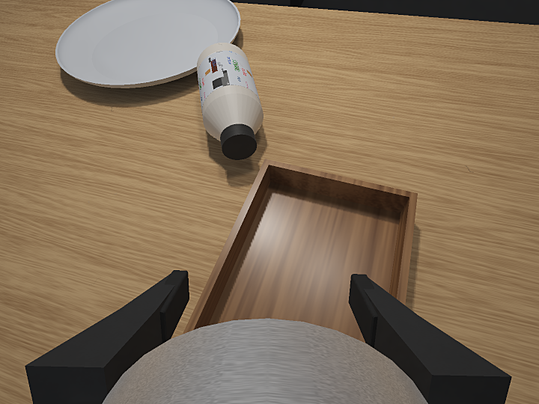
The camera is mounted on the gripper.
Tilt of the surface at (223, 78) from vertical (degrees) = 86
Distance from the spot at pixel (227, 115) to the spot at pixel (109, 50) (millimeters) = 265
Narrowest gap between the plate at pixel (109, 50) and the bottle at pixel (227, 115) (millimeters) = 17
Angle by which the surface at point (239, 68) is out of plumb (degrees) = 58
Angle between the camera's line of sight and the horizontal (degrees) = 56
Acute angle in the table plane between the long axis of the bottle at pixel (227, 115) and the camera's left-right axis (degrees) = 79
